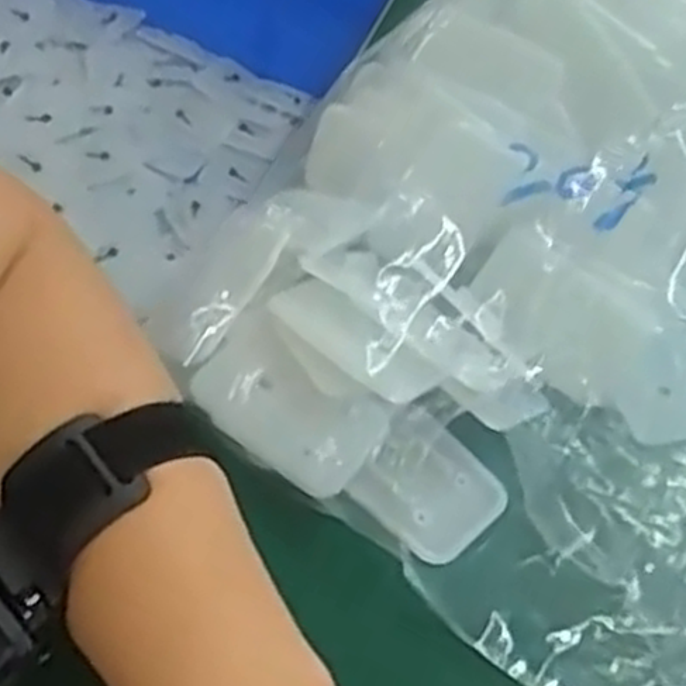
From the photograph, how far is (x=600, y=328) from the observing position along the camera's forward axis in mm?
396

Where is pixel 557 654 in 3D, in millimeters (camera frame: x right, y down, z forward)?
(70, 101, 350)

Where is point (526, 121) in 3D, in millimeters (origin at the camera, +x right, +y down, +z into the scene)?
(78, -95, 434)

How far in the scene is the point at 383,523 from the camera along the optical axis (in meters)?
0.378

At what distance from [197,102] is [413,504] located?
1.706ft

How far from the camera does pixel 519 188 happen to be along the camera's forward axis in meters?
0.394

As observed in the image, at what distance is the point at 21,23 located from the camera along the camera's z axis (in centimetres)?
82.2

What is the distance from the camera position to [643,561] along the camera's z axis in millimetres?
372

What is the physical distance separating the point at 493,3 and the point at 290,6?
383 mm

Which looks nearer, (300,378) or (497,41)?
(300,378)

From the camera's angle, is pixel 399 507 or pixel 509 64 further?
pixel 509 64

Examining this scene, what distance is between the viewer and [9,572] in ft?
1.049

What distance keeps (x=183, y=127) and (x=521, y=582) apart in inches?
21.22

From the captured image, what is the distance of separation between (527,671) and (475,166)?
0.620 feet

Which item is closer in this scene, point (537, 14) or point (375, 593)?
point (375, 593)

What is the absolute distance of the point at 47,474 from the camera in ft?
1.042

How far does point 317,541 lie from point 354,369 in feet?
0.198

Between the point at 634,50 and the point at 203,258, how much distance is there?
39.3cm

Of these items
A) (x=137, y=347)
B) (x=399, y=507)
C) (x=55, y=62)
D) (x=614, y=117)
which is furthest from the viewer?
(x=55, y=62)

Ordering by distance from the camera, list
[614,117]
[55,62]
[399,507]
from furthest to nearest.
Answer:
[55,62]
[614,117]
[399,507]

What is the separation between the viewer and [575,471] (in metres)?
0.392

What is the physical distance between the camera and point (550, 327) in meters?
0.395

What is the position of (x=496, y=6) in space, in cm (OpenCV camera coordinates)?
(6.8, -15.0, 44.6)
